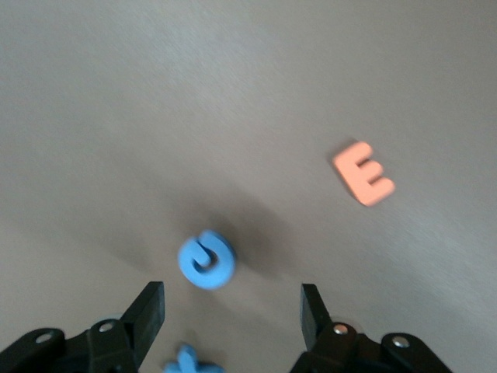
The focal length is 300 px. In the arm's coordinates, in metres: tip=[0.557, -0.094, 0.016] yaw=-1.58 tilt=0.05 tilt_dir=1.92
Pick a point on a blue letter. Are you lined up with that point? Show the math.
Blue letter: pixel (206, 259)
Where the gripper would land: (235, 287)
Gap right in the picture ≈ -0.016 m
Gap up in the picture ≈ 0.021 m
Picture right, in the arm's axes = (cos(yaw), sin(yaw)) = (cos(-1.58), sin(-1.58)) = (-0.009, -1.000)
Picture up, in the arm's axes = (-sin(yaw), cos(yaw)) = (1.000, -0.009)
Move = gap right * picture right + gap up * picture up = -0.016 * (-0.009, -1.000) + 0.021 * (1.000, -0.009) = (0.021, 0.016) m
Target = tip + move = (0.557, -0.094) + (0.021, 0.016) = (0.578, -0.078) m
Length of the move = sqrt(0.021^2 + 0.016^2) = 0.026 m
Lined up (within 0.02 m)? 0.026 >= 0.02, so no
